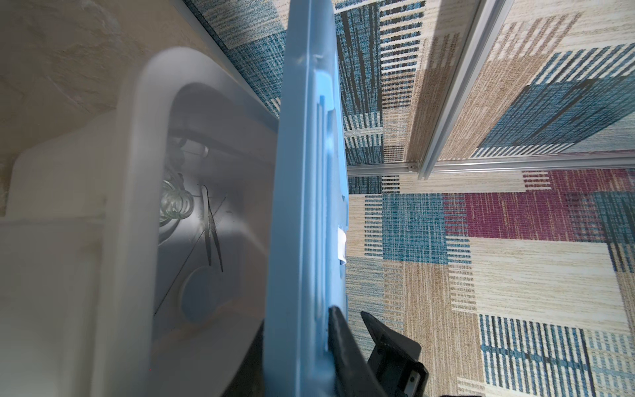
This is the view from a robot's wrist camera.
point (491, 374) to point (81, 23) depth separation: 399 mm
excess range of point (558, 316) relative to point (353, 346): 508 mm
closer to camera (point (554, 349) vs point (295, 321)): Point (295, 321)
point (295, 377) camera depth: 57 mm
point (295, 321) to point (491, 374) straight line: 849 mm
